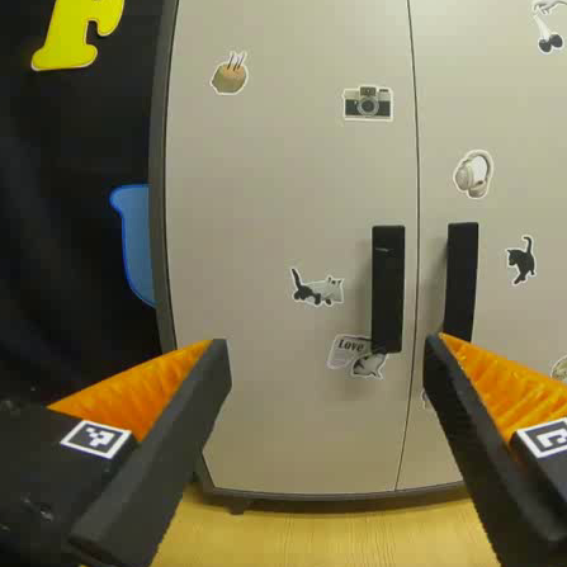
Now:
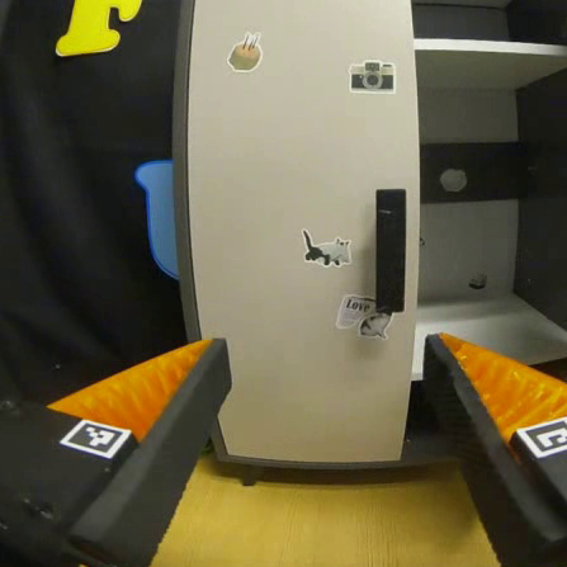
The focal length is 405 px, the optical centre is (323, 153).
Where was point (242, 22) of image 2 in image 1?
[228, 40]
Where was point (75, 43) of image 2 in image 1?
[51, 58]
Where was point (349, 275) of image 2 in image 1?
[341, 314]
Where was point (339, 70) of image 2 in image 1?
[331, 94]
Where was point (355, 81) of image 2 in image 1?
[349, 107]
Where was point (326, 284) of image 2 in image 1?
[317, 323]
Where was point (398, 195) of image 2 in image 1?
[396, 232]
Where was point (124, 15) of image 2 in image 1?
[103, 30]
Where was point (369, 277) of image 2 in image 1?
[364, 315]
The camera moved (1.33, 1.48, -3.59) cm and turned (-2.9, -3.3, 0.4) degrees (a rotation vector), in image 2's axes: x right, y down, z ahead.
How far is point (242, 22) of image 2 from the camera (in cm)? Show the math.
Same point in image 1: (228, 40)
Lens distortion: too large to triangulate
Depth ~ 44.1 cm
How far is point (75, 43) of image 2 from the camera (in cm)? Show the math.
Same point in image 1: (51, 58)
Lens distortion: too large to triangulate
Depth ~ 82.5 cm
